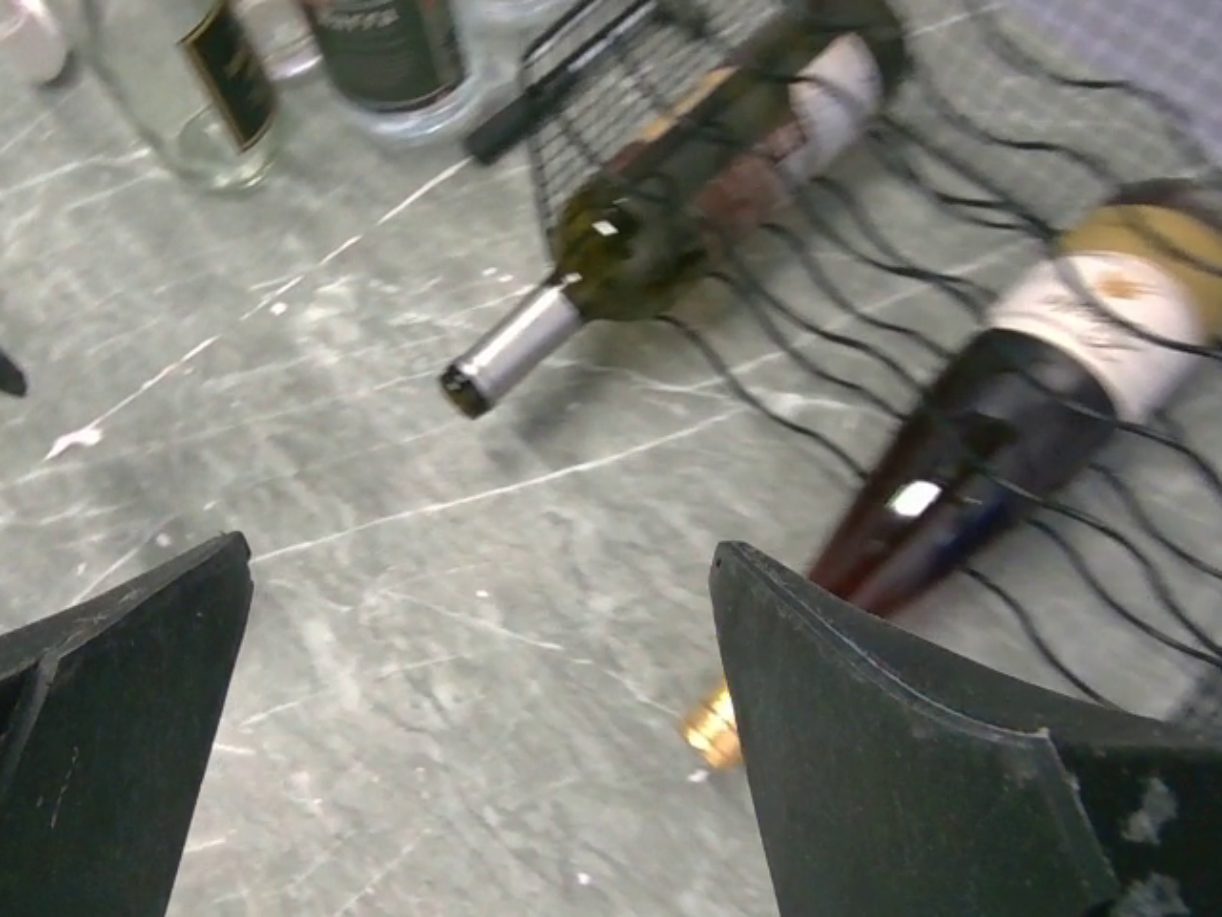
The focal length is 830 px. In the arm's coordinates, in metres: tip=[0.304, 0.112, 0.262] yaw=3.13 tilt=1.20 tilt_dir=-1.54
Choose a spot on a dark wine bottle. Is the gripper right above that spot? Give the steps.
Dark wine bottle: at (1056, 377)
Going straight down, the gripper lands at: (560, 670)
Offset right in the image ≈ 0.208 m
Offset up in the image ≈ 0.108 m
Image right, in the arm's axes = (cos(yaw), sin(yaw)) = (cos(3.13), sin(3.13)) = (-1.000, 0.012)
Image up, in the arm's axes = (-sin(yaw), cos(yaw)) = (-0.012, -1.000)
Move = offset right * image right + offset up * image up = 0.208 * (-1.000, 0.012) + 0.108 * (-0.012, -1.000) = (-0.209, -0.106) m
Target = tip + move = (0.304, 0.112) + (-0.209, -0.106) = (0.095, 0.006) m
Distance to move = sqrt((-0.209)^2 + (-0.106)^2) = 0.234 m
Lined up (within 0.02 m)? 0.234 >= 0.02, so no
